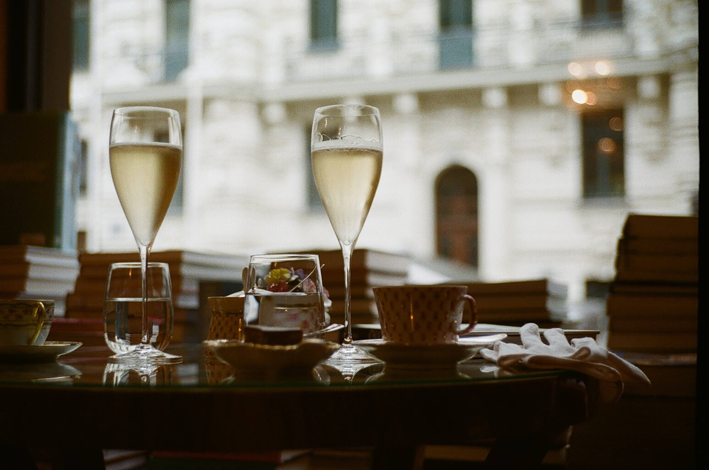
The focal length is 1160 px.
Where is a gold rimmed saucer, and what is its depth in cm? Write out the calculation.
Position in the image: (271, 354)
Endpoints: (215, 354), (331, 354)
Size in the image = 331 - 215 = 116 px
True size ~ 9.4 cm
Distance = focal length * true size / size in the image = 1160 * 9.4 / 116 = 94.0 cm
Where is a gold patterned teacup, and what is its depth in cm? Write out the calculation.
Position in the image: (423, 313)
Endpoints: (378, 312), (477, 313)
Size in the image = sqrt((477 - 378)**2 + (313 - 312)**2) = 99 px
True size ~ 8.9 cm
Distance = focal length * true size / size in the image = 1160 * 8.9 / 99 = 104.3 cm
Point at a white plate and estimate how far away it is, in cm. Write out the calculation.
Position in the image: (427, 351)
Endpoints: (354, 343), (505, 336)
Size in the image = sqrt((505 - 354)**2 + (343 - 336)**2) = 151 px
True size ~ 13.1 cm
Distance = focal length * true size / size in the image = 1160 * 13.1 / 151 = 100.6 cm
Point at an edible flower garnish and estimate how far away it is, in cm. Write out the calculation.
Position in the image: (291, 281)
Endpoints: (264, 277), (327, 291)
Size in the image = sqrt((327 - 264)**2 + (291 - 277)**2) = 65 px
True size ~ 6.0 cm
Distance = focal length * true size / size in the image = 1160 * 6.0 / 65 = 107.1 cm
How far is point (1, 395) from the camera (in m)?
0.893
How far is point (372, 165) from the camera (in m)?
1.264
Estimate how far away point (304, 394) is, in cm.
85.1
